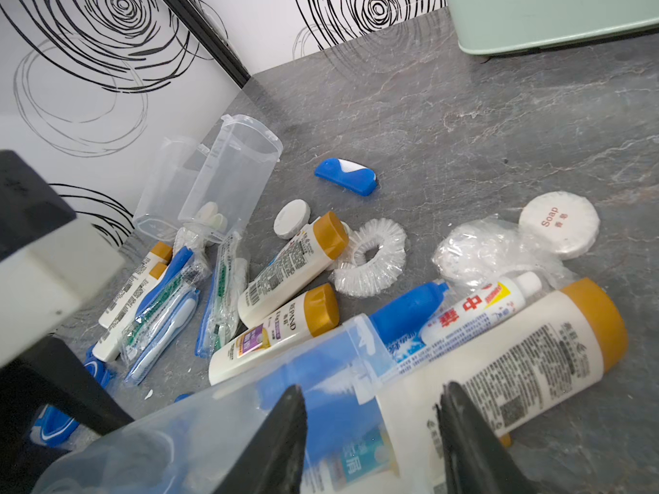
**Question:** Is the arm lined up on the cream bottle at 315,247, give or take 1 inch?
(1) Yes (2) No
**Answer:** (2) No

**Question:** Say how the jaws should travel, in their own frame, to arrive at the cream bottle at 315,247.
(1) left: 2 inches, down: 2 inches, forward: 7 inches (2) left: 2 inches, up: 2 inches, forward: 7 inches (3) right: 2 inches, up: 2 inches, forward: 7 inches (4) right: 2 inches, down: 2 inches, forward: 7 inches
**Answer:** (1) left: 2 inches, down: 2 inches, forward: 7 inches

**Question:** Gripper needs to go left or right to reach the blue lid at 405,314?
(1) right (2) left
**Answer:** (1) right

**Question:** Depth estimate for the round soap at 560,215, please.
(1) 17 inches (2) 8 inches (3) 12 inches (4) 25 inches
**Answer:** (2) 8 inches

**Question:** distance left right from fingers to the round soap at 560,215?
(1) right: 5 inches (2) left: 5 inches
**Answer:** (1) right: 5 inches

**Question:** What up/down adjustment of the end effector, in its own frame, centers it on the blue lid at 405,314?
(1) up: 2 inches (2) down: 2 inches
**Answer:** (2) down: 2 inches

